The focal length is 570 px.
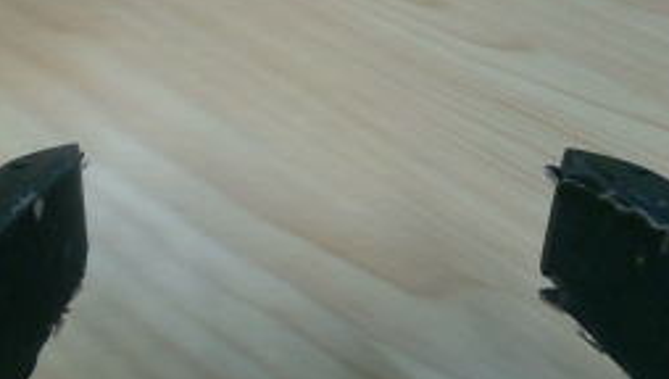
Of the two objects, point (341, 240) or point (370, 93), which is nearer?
point (341, 240)

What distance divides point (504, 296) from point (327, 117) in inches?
2.58

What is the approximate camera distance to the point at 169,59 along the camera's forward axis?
0.16 m

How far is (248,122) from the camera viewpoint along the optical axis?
6.18 inches

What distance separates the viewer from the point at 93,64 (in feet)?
0.51

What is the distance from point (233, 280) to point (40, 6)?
0.352ft

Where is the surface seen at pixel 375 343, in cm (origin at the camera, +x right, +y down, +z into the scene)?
(0.9, 3.4, 13.1)

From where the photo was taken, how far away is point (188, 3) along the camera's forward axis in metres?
0.18

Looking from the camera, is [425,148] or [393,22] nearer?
[425,148]

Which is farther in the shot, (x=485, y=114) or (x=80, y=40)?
(x=485, y=114)

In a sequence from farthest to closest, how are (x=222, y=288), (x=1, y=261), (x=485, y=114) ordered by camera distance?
(x=485, y=114) → (x=222, y=288) → (x=1, y=261)

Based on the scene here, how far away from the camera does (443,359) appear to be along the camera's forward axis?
133 millimetres

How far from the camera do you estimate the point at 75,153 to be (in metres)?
0.09

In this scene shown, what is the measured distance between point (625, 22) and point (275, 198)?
16.0 cm

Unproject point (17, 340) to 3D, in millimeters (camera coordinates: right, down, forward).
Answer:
(-40, 19, 69)

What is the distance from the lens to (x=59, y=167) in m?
0.08

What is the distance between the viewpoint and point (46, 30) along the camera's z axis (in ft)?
0.52

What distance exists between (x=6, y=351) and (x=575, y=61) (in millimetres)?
194

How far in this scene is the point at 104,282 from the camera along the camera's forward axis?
0.12 meters

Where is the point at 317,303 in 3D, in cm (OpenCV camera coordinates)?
(-0.4, 2.6, 13.3)

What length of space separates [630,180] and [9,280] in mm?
85

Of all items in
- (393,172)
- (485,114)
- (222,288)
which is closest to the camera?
(222,288)
